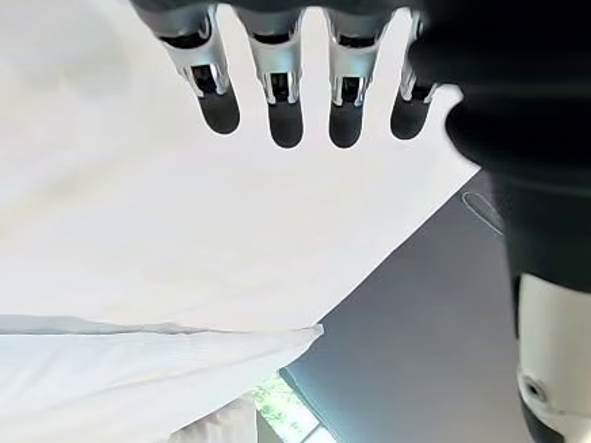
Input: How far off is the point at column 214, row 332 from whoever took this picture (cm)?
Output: 55.6 centimeters
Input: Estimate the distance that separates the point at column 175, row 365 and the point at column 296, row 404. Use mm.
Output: 940 millimeters
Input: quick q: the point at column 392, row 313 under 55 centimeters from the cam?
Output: no
